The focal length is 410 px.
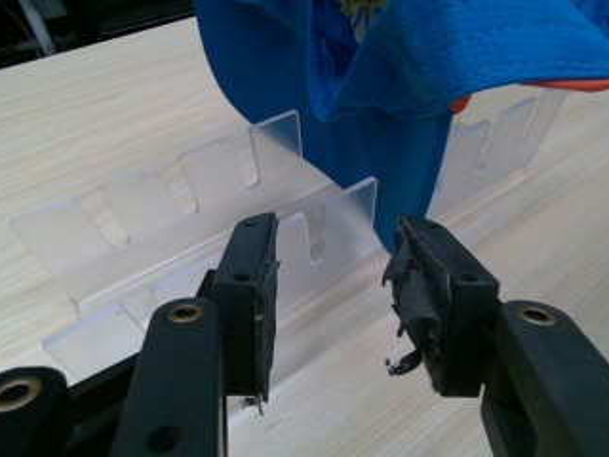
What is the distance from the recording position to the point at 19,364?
199mm

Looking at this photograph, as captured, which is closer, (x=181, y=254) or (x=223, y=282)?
(x=223, y=282)

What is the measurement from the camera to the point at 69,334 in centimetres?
13.8

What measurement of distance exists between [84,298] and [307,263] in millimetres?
122

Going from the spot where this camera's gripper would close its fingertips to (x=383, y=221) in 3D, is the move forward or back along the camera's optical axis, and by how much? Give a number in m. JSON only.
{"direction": "forward", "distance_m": 0.088}

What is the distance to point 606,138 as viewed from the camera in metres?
0.314

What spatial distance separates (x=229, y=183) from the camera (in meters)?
0.223

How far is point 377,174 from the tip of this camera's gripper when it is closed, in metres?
0.087

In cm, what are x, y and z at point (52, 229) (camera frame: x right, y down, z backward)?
(-11.1, 0.0, -18.1)

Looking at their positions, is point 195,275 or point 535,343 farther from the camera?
point 195,275

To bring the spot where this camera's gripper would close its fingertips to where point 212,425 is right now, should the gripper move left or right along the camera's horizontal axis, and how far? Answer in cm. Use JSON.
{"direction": "left", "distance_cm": 2.0}

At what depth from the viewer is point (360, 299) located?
22.2cm

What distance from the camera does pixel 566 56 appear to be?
10.8cm

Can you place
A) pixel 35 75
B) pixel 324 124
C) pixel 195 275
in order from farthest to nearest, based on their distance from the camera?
pixel 35 75, pixel 324 124, pixel 195 275

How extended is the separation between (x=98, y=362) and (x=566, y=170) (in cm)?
30.8

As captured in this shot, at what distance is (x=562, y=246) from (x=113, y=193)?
0.249 meters

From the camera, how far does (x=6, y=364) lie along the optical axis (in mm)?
199

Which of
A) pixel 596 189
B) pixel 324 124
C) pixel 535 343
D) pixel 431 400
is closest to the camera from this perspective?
pixel 535 343

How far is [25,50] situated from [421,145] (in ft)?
6.021

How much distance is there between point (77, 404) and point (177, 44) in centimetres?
42.7

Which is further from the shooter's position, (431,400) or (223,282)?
(431,400)

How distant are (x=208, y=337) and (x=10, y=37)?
1.954 metres

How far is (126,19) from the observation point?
3.382ft

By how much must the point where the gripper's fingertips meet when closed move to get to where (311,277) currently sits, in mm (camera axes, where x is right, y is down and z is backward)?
(-6, 17, -96)

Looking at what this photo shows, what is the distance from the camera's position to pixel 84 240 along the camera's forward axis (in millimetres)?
194

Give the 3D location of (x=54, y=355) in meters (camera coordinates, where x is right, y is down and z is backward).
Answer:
(-0.085, 0.043, -0.138)

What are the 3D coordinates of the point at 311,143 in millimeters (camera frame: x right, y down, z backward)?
(4, -47, -230)
